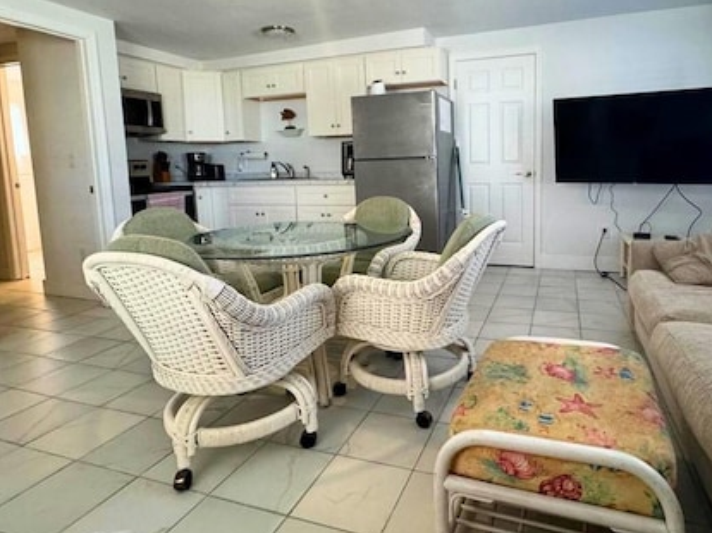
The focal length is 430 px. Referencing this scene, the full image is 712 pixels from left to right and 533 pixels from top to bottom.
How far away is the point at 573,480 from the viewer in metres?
1.03

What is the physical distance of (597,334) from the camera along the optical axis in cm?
250

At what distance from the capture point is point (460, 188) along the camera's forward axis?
416cm

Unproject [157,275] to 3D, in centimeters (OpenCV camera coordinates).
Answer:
(-57, 1, 140)

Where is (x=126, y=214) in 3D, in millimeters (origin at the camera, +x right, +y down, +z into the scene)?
(-1917, -496, 4024)

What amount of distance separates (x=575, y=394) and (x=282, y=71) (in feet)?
14.6

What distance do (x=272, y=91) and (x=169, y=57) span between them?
3.71ft

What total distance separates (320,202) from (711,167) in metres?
3.53

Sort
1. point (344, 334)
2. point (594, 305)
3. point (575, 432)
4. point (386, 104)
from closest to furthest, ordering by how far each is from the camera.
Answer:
1. point (575, 432)
2. point (344, 334)
3. point (594, 305)
4. point (386, 104)

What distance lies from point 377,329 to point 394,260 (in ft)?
1.73

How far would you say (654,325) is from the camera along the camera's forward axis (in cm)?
174

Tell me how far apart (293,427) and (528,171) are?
10.4 feet

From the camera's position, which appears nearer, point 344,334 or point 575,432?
point 575,432

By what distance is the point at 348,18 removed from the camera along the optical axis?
11.3 ft

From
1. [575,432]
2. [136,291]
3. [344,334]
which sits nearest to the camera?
[575,432]

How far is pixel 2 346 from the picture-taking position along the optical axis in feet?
10.7

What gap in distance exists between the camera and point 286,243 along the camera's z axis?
2.15 meters

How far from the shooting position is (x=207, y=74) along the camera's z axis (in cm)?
490

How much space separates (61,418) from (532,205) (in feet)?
12.2

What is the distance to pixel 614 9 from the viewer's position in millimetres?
3071

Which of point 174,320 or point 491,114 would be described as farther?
point 491,114

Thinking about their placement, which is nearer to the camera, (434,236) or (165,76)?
(434,236)

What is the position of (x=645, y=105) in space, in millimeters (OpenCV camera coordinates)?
(2281, -1264, 2929)
